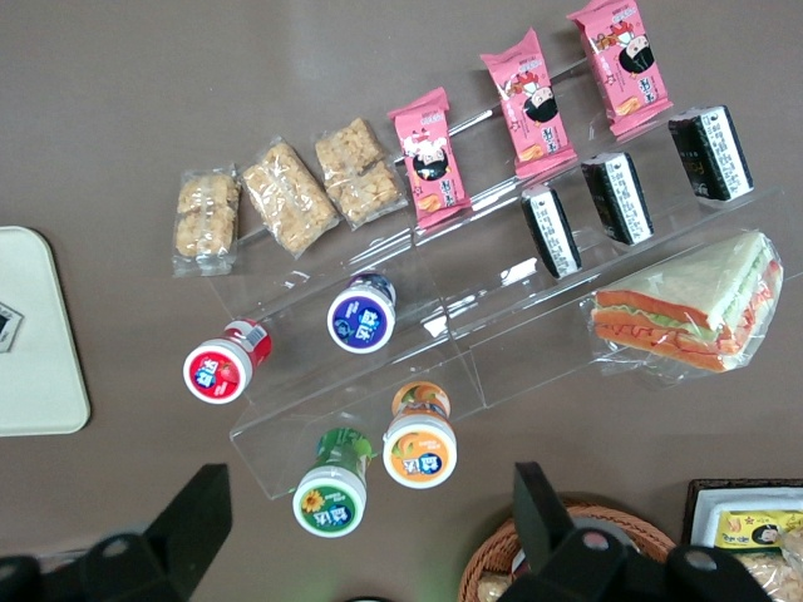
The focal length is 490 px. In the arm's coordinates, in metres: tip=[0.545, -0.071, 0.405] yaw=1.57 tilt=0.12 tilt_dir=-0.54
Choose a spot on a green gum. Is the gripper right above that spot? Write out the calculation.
Green gum: pixel (330, 496)
Where the gripper would land: (422, 264)
Gap right in the picture ≈ -0.064 m
Gap up in the picture ≈ -0.141 m
Picture right, in the arm's axes = (cos(yaw), sin(yaw)) = (cos(1.57), sin(1.57)) = (0.001, 1.000)
Picture up, in the arm's axes = (-sin(yaw), cos(yaw)) = (-1.000, 0.001)
Move = gap right × picture right + gap up × picture up = -0.064 × (0.001, 1.000) + (-0.141) × (-1.000, 0.001) = (0.141, -0.064) m
Target = tip + move = (0.545, -0.071) + (0.141, -0.064) = (0.686, -0.135) m
Length of the move = √(0.141² + (-0.064)²) = 0.155 m
Lined up (within 0.02 m)? 0.155 ≥ 0.02, so no
